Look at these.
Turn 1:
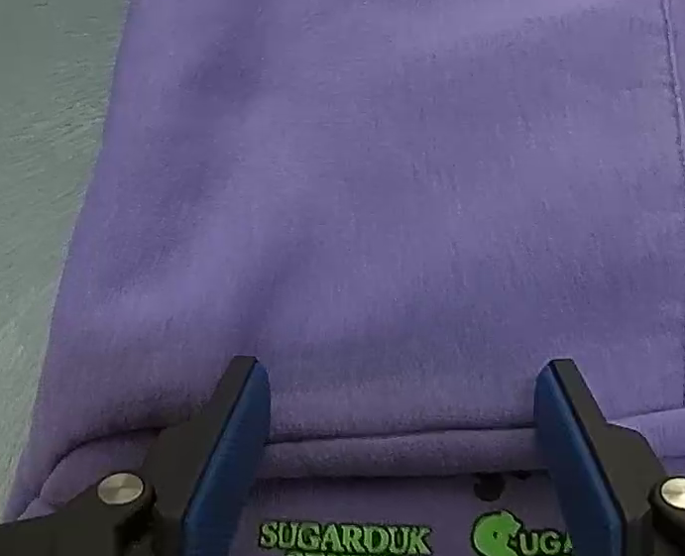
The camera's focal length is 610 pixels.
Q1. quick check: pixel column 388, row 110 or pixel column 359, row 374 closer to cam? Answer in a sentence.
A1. Between pixel column 359, row 374 and pixel column 388, row 110, the nearer to the camera turns out to be pixel column 359, row 374.

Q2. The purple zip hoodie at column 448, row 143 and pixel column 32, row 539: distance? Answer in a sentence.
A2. The direct distance between the purple zip hoodie at column 448, row 143 and pixel column 32, row 539 works out to 0.112 m.

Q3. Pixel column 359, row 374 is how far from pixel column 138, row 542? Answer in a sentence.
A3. A straight line from pixel column 138, row 542 to pixel column 359, row 374 would be 0.054 m long.

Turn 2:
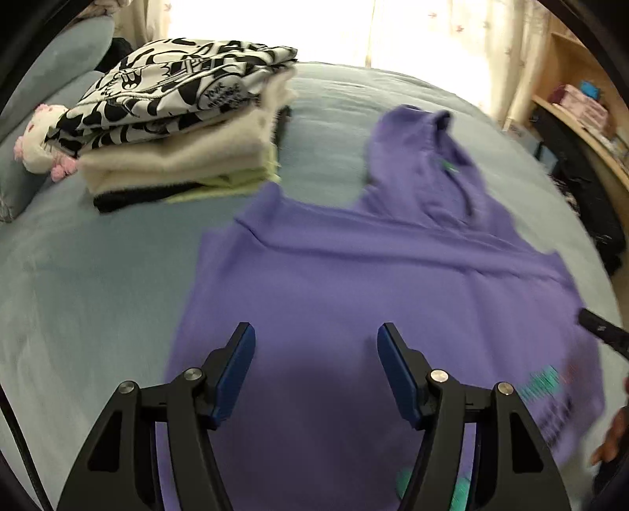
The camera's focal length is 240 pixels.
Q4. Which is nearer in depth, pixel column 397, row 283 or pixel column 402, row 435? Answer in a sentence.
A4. In this photo, of pixel column 397, row 283 and pixel column 402, row 435, the one closer to the camera is pixel column 402, row 435.

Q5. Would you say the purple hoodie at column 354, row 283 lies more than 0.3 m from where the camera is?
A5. No.

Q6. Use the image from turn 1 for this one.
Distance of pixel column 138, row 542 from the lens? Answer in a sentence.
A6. From the lens, pixel column 138, row 542 is about 0.074 m away.

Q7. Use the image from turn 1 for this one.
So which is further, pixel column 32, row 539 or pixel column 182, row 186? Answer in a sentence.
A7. Seen from the camera, of pixel column 32, row 539 and pixel column 182, row 186 the further one is pixel column 182, row 186.

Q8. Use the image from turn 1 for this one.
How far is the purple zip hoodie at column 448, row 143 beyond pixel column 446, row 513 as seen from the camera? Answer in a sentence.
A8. Measured from the camera, the purple zip hoodie at column 448, row 143 sits behind pixel column 446, row 513 by 0.021 m.

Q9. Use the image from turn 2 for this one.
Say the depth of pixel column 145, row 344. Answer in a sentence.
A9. The camera is separated from pixel column 145, row 344 by 0.130 m.

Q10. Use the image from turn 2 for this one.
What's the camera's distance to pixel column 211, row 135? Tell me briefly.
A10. The depth of pixel column 211, row 135 is 0.172 m.

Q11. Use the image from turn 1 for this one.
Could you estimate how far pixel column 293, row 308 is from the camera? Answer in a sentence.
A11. The camera is separated from pixel column 293, row 308 by 0.118 m.

